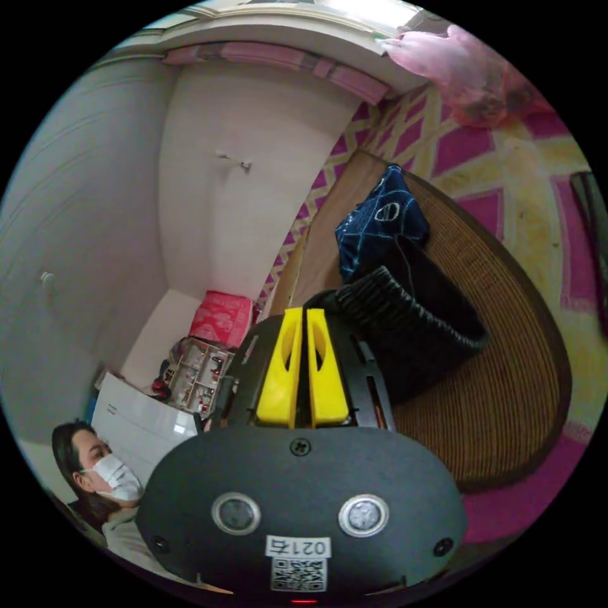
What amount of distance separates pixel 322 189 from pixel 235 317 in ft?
8.876

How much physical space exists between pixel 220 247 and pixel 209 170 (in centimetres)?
126.7

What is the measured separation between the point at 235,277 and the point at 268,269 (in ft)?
2.396

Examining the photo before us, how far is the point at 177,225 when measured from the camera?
7.714 ft

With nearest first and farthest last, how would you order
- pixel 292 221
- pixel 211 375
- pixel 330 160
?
pixel 330 160
pixel 292 221
pixel 211 375

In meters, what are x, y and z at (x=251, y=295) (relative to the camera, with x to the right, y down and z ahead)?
(-1.101, -0.251, 3.514)

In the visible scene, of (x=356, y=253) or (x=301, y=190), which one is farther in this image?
(x=301, y=190)

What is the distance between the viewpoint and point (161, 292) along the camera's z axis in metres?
3.300

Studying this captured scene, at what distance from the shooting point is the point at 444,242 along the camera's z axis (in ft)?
0.875

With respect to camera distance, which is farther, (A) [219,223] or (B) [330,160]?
(A) [219,223]

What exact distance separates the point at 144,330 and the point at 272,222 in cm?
340.4

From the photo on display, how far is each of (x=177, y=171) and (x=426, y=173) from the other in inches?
115.12

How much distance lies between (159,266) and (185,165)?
7.165ft

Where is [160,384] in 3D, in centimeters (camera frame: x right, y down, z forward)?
(-268.3, 141.3, 249.8)

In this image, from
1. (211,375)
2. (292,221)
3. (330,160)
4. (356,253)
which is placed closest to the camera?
(356,253)

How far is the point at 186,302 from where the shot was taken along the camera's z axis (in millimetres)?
3591

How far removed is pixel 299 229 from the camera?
231.4 centimetres

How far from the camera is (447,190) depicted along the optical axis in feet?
0.908

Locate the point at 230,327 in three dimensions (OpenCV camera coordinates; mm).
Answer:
(-1450, 369, 3294)

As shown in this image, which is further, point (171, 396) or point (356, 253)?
point (171, 396)

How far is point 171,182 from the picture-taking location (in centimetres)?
177.8

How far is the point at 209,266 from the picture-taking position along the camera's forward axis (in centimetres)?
302.3

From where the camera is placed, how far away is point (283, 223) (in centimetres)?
227.4
